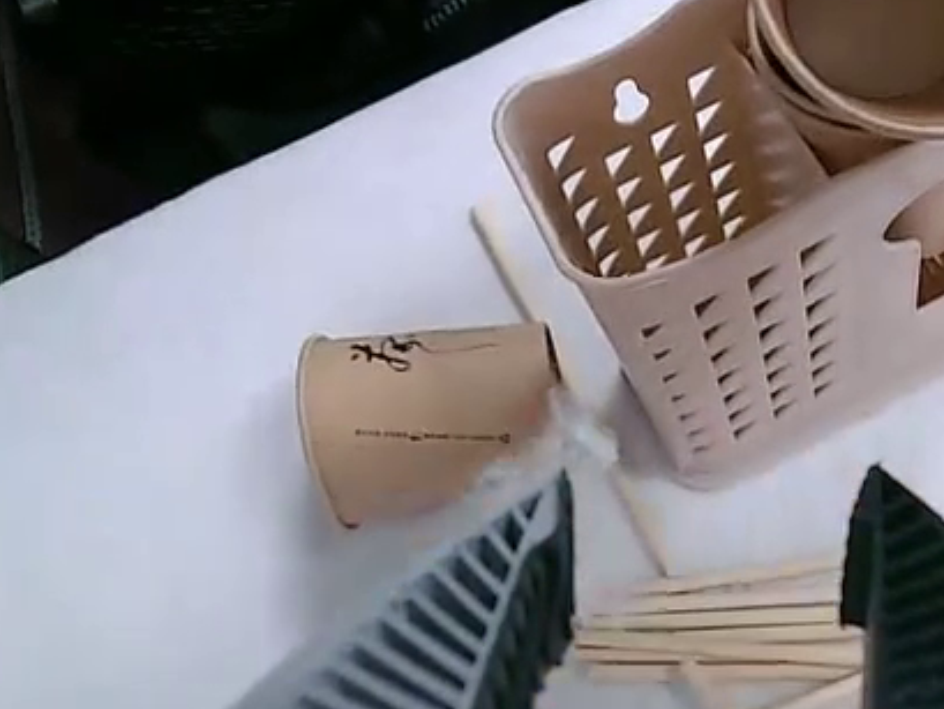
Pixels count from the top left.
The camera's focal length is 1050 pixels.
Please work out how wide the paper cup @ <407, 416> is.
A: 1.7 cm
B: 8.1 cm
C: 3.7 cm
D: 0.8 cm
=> B: 8.1 cm
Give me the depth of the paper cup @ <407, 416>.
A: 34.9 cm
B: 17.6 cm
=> A: 34.9 cm
